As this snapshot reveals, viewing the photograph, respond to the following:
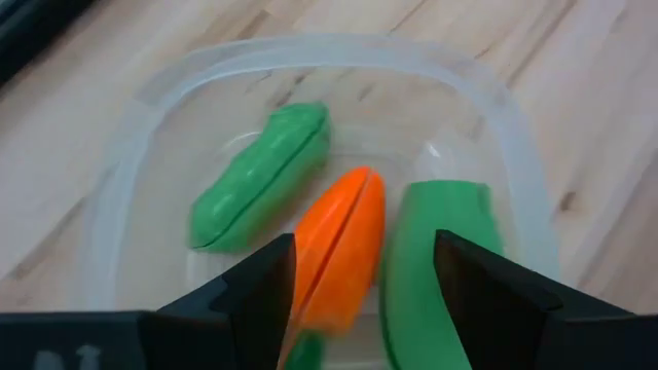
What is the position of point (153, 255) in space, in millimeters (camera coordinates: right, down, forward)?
(-91, 34, 169)

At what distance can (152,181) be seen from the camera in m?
0.180

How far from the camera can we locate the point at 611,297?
0.151 meters

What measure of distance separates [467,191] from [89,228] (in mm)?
187

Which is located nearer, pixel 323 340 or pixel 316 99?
pixel 323 340

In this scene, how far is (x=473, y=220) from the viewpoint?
0.116 metres

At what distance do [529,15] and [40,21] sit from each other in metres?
0.294

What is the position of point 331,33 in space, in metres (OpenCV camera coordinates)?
(0.000, -0.093, 0.199)

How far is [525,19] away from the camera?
193 mm

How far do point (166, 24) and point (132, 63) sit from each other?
1.29 inches

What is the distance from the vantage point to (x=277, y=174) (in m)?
0.142

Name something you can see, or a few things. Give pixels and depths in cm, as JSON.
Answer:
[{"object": "orange carrot", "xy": [344, 242], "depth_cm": 12.2}, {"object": "tupperware", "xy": [483, 93], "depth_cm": 18.2}]

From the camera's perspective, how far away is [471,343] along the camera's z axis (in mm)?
82

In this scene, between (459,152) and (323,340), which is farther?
(459,152)

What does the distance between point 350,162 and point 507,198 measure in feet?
0.265

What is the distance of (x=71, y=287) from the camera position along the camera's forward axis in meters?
0.167

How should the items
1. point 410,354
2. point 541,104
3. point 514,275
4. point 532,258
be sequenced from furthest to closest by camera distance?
1. point 541,104
2. point 532,258
3. point 410,354
4. point 514,275

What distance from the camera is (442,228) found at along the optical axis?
0.383 ft
